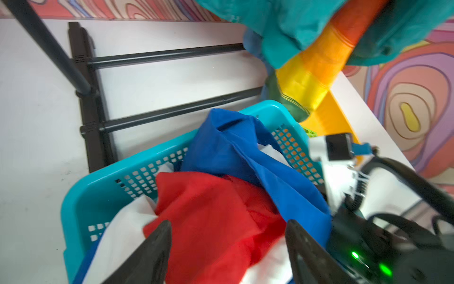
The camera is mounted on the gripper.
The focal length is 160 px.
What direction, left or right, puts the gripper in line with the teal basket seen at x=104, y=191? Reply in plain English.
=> I'm going with left.
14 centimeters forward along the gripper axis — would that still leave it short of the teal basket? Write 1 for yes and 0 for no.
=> 0
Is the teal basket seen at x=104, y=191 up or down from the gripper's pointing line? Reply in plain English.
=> Shift down.
